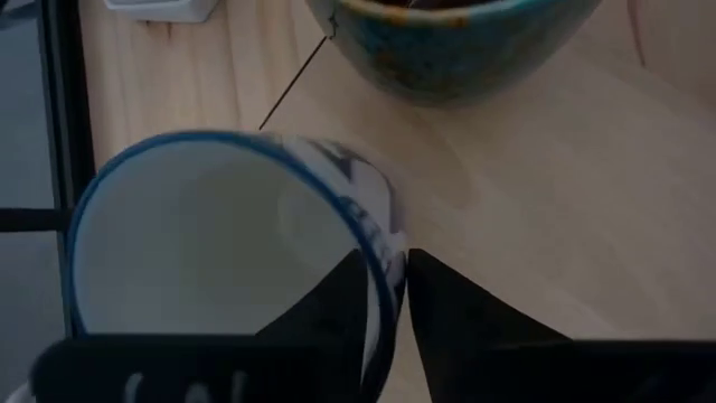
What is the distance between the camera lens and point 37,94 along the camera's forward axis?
0.918 ft

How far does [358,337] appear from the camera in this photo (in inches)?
2.92

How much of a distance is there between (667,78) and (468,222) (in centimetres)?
14.2

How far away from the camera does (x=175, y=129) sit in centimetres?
26.4

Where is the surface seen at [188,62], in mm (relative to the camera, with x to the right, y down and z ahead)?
(-127, -105, 265)

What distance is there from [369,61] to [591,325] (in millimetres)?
151

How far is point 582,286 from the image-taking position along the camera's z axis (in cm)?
16.3

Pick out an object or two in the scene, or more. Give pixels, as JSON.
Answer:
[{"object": "white mug", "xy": [224, 234]}]

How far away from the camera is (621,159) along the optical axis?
165mm

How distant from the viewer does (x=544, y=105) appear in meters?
0.17

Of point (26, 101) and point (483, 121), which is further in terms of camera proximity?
point (26, 101)

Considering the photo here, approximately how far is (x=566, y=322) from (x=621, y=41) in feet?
0.53

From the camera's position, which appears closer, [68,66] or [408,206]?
[408,206]

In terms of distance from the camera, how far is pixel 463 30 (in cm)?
7.7

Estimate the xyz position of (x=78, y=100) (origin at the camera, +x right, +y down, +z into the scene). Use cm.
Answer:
(-22.0, -8.2, 27.9)

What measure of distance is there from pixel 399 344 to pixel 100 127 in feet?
0.91

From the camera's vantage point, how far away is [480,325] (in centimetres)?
6.2

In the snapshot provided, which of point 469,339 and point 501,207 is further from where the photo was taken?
point 501,207
